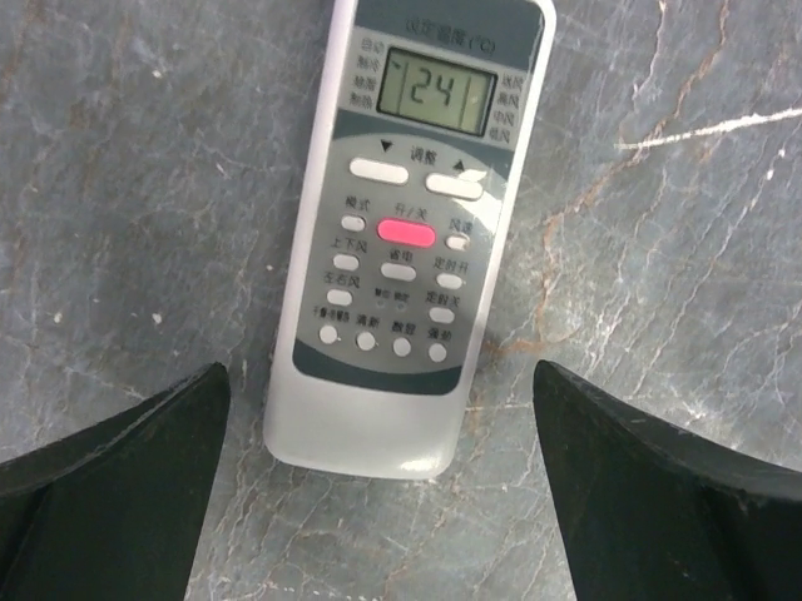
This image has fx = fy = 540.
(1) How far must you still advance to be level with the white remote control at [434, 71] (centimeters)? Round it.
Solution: Around 4 centimeters forward.
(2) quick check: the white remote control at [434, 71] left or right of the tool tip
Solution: For the white remote control at [434, 71], it's right.
